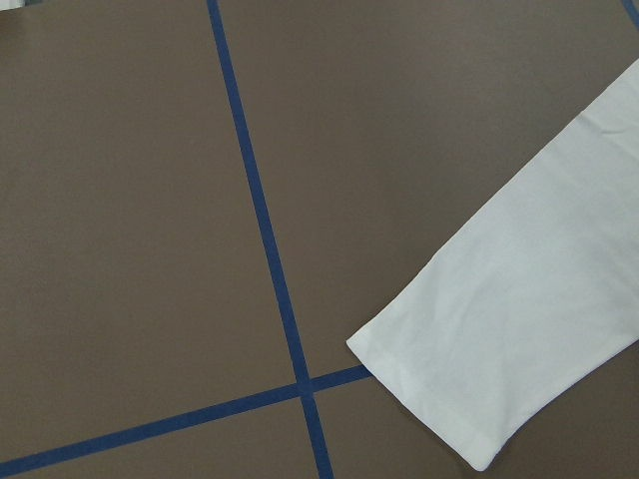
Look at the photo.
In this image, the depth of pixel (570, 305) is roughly 0.360 m.
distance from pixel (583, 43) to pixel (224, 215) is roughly 0.369 m
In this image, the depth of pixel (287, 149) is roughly 0.391 m.
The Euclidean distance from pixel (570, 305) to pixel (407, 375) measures 0.140 m.
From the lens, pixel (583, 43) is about 0.434 m away.
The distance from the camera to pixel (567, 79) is 0.421 m.
